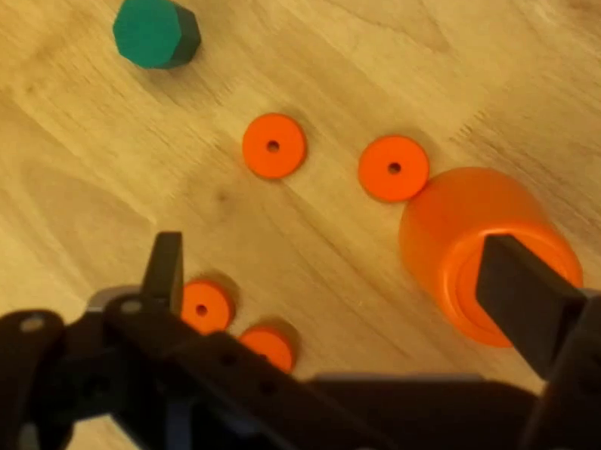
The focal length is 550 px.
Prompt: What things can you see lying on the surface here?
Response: orange discs, an orange cup, a green prism

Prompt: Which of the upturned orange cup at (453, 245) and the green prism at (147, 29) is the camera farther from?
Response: Probably the green prism.

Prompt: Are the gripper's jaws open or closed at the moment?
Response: The gripper is open, with its jaws spread well apart.

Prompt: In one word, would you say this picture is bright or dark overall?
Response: bright

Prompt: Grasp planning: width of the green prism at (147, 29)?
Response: Around 48 millimetres across.

